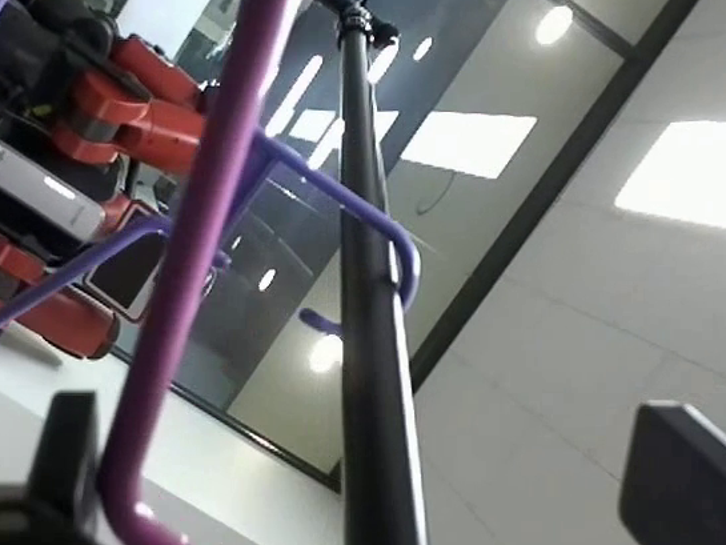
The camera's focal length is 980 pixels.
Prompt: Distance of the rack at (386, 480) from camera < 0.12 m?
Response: no

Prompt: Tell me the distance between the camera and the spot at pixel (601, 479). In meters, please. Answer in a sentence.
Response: That's 2.30 m.

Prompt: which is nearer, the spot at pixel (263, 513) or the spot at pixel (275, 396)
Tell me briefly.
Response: Should be the spot at pixel (263, 513).

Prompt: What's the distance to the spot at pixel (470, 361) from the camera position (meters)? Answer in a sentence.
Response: I'd estimate 3.24 m.

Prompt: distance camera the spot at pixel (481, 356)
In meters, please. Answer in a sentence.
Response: It's 3.19 m away.

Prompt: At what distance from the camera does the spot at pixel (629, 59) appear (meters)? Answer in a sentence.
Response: I'd estimate 3.42 m.

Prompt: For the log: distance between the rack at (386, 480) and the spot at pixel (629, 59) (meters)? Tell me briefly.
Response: Close to 3.33 m.

